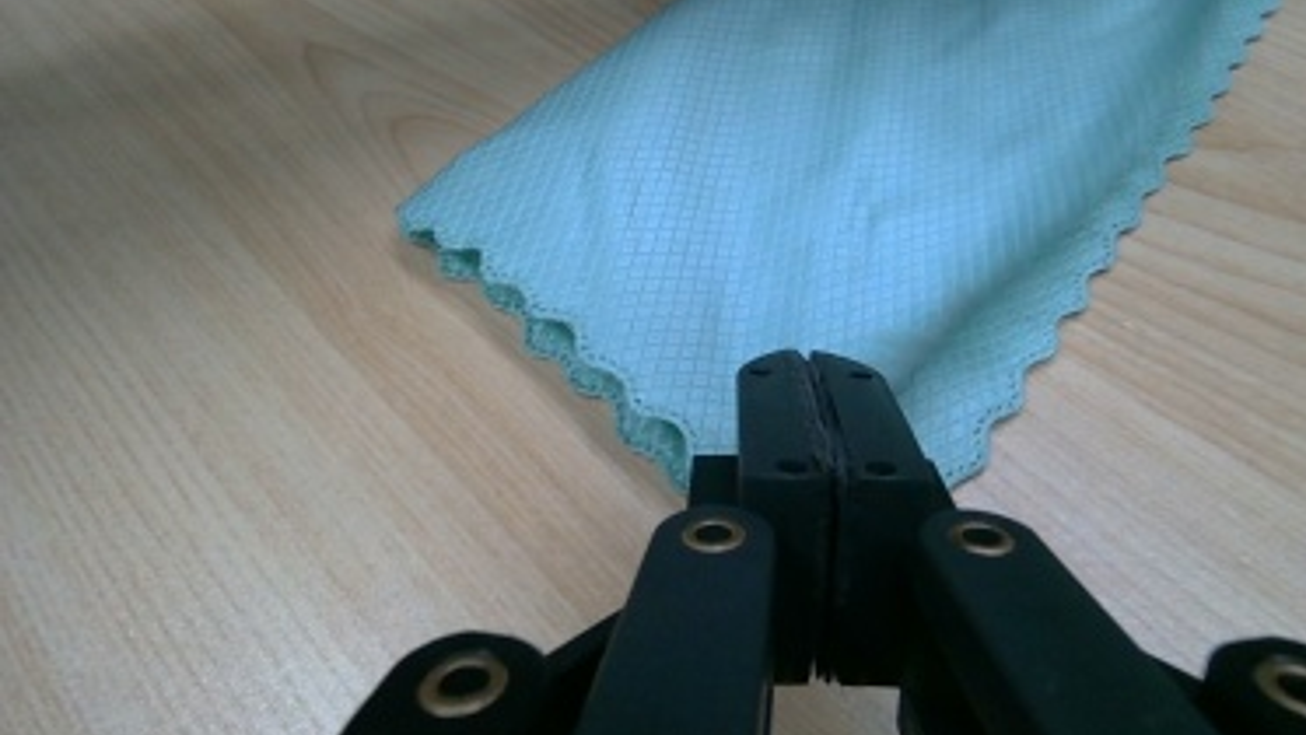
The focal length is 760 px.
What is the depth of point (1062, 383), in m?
0.14
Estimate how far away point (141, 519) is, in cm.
12.6
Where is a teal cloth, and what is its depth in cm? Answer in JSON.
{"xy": [842, 173], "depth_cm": 16.5}
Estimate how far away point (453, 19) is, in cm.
20.7
